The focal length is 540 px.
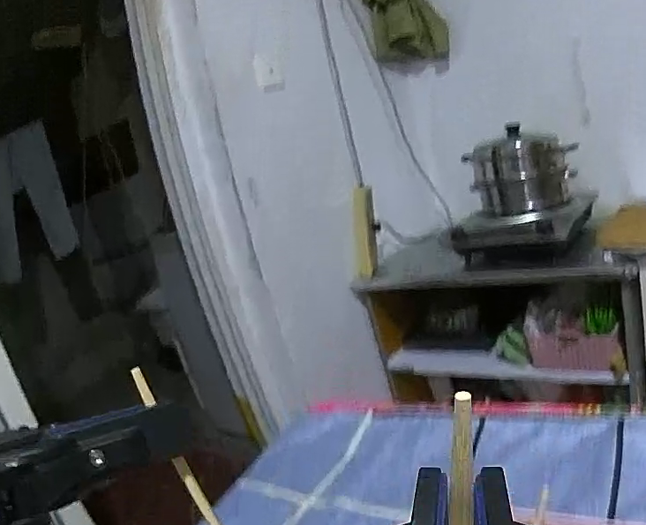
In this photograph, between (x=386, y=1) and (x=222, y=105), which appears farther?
(x=386, y=1)

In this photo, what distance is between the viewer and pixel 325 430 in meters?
0.685

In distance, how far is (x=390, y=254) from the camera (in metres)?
1.575

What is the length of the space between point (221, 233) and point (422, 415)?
0.763 meters

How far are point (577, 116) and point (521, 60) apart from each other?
0.780 ft

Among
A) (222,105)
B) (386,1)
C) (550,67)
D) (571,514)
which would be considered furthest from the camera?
(386,1)

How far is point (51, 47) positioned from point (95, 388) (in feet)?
6.897

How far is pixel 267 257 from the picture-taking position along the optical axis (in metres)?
1.279

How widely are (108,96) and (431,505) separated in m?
3.221

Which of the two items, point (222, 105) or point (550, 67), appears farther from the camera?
point (550, 67)

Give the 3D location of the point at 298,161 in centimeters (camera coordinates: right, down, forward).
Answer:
(-6.6, -25.0, 134.6)

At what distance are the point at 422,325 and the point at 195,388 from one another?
1.278 meters

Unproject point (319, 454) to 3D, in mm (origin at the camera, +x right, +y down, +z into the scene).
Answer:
(-10, 232, 636)

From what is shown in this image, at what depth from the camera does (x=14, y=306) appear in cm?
286.3

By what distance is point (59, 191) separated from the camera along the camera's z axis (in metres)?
2.522

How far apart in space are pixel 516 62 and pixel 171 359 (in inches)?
104.59

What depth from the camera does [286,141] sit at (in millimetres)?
1324

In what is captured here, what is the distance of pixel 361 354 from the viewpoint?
4.892ft

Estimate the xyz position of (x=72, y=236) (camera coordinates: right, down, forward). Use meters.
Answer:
(-1.284, -0.174, 2.563)

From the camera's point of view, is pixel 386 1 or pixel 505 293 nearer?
pixel 505 293

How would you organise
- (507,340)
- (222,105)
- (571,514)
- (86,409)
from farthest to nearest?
(86,409) > (507,340) > (222,105) > (571,514)

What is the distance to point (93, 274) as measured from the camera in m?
3.345

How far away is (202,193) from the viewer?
4.098 ft
